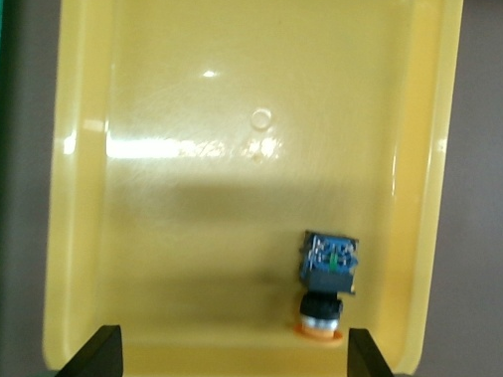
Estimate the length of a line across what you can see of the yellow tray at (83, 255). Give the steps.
Physical size ≈ 26.7 cm
Opposite edges: (51, 165), (441, 185)
Apparent size = √((441 - 51)² + (185 - 165)²) = 391 px
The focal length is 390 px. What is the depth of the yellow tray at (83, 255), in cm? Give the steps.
Depth = focal length · physical size / apparent size = 390 · 26.7 / 391 = 26.6 cm
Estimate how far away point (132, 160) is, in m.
0.273
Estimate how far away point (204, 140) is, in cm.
27.9
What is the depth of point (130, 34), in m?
0.267
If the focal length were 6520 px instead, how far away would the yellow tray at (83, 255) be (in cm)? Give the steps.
Depth = focal length · physical size / apparent size = 6520 · 26.7 / 391 = 445.2 cm
